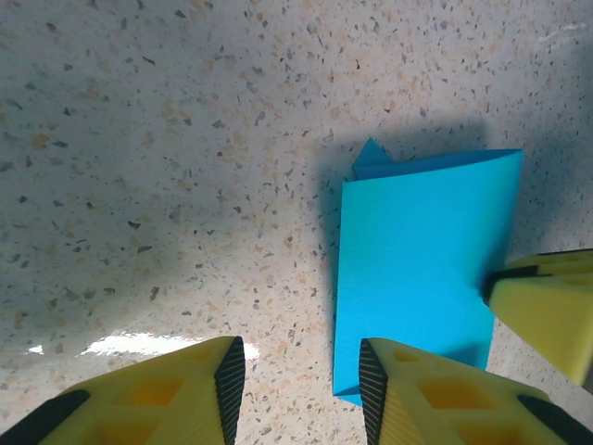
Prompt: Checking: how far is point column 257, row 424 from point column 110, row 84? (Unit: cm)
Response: The distance is about 12.8cm.

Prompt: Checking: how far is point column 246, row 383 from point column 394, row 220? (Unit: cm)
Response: The distance is about 8.1cm.

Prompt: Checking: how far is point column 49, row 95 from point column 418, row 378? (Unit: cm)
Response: The distance is about 10.3cm.

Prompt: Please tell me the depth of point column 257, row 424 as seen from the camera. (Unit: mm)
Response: That's 140mm.

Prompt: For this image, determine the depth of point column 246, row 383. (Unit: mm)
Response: It's roughly 133mm from the lens.

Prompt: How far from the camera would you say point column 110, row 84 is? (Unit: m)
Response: About 0.091m.

